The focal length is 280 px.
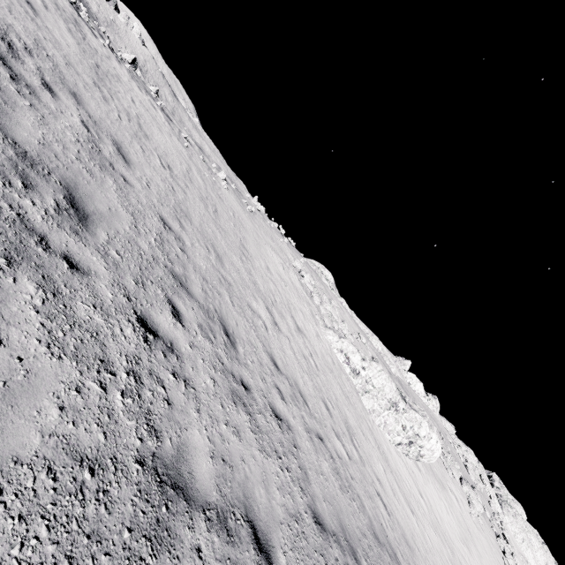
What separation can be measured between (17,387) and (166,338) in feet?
7.82

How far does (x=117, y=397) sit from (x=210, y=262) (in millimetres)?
6272

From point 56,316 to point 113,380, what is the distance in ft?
3.11

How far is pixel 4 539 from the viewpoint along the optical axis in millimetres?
1819

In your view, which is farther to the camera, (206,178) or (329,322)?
(329,322)

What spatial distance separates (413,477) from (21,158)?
23453 millimetres

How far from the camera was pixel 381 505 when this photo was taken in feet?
34.9

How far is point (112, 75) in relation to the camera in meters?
12.1

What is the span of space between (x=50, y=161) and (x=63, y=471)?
15.7ft

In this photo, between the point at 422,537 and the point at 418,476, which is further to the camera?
the point at 418,476

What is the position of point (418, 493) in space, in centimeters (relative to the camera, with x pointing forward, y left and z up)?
(1702, -816, -1274)

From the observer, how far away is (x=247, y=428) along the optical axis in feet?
17.8

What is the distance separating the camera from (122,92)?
11.8 m

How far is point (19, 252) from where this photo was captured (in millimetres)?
3199

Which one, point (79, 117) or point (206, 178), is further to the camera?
point (206, 178)

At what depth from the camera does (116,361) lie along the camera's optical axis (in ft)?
11.6

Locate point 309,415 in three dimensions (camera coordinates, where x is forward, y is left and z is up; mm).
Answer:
(9227, -879, -4339)

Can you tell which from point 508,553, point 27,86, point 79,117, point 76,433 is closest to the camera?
point 76,433

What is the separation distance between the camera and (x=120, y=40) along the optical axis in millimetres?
60844

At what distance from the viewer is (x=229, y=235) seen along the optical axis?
1327cm

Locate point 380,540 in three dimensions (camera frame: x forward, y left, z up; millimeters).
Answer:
(8523, -2970, -7791)

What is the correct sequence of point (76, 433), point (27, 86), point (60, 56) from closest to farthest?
point (76, 433)
point (27, 86)
point (60, 56)

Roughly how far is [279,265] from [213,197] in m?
6.28
